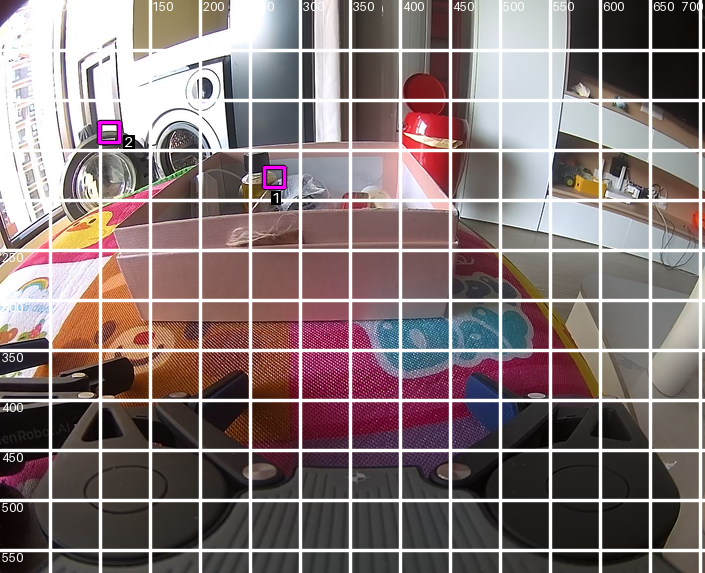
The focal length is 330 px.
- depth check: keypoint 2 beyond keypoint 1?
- Yep.
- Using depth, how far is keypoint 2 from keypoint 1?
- ~61 inches.
